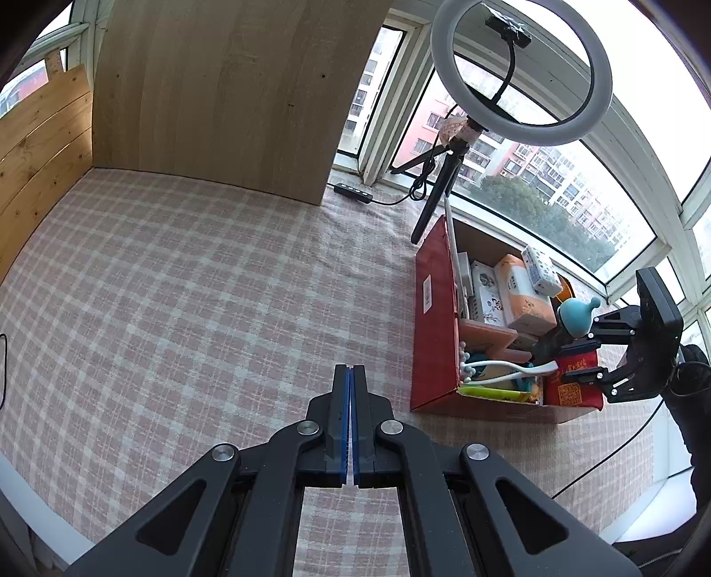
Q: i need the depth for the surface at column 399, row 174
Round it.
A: The surface at column 399, row 174 sits about 0.52 m away.
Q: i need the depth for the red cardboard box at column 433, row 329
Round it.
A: The red cardboard box at column 433, row 329 sits about 0.29 m away.
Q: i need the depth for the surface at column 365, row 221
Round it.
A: The surface at column 365, row 221 sits about 0.43 m away.
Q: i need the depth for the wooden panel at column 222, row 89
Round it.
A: The wooden panel at column 222, row 89 sits about 0.28 m away.
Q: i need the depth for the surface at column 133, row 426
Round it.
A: The surface at column 133, row 426 sits about 0.19 m away.
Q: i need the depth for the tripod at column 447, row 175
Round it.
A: The tripod at column 447, row 175 sits about 0.37 m away.
